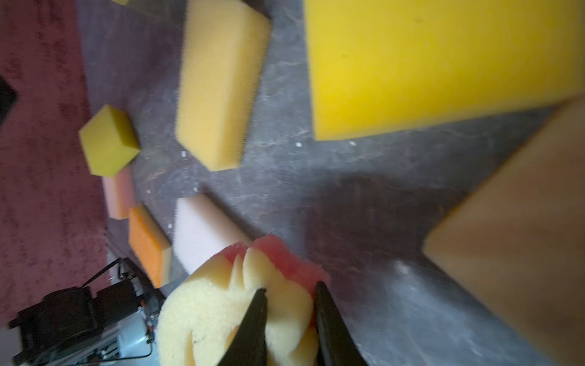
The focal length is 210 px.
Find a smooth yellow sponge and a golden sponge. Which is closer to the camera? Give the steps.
Smooth yellow sponge: pixel (106, 135), depth ≈ 31.6 cm
Golden sponge: pixel (226, 28), depth ≈ 13.8 cm
Comparison: 13.8 < 31.6
Closer to the camera: golden sponge
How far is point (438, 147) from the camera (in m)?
0.095
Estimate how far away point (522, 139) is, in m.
0.078
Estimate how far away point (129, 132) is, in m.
0.333
